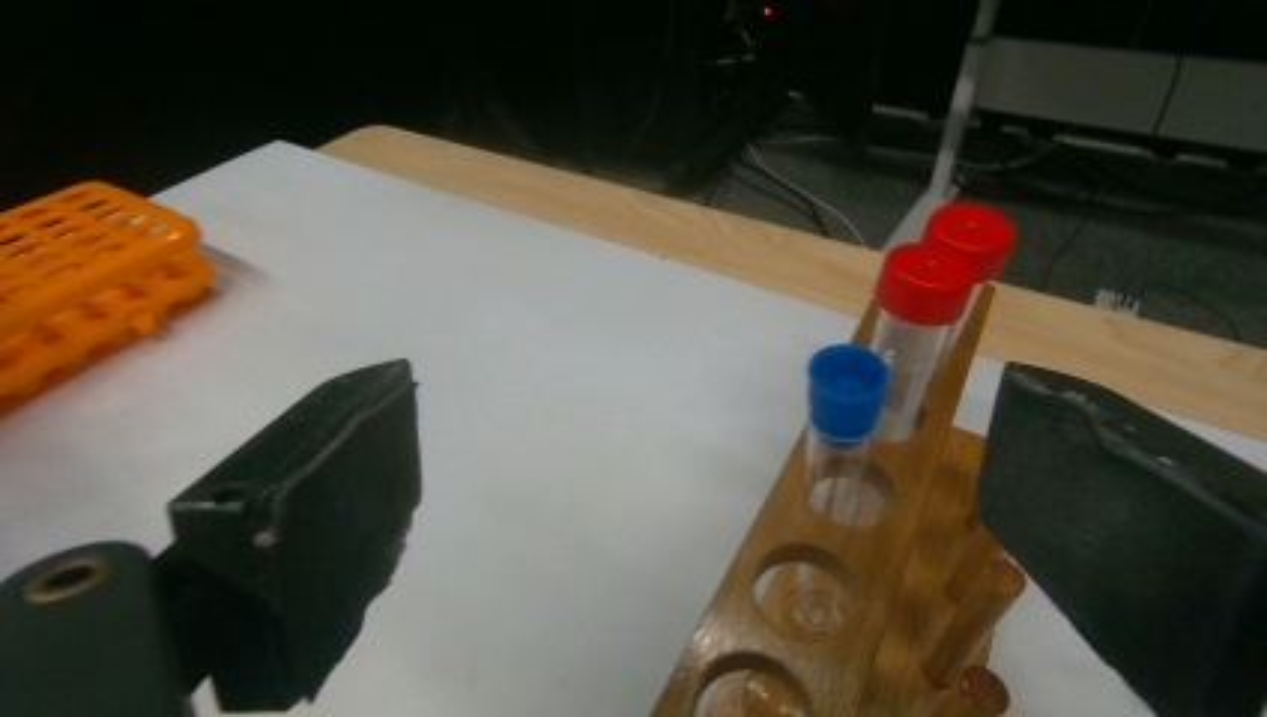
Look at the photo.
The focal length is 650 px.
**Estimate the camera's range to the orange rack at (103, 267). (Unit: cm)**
33.9 cm

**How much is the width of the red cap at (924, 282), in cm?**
2.0 cm

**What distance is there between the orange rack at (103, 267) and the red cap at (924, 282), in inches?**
15.6 in

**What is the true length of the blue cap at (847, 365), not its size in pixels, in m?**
0.020 m

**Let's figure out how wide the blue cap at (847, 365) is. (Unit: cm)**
1.4 cm

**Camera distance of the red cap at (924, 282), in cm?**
14.7 cm

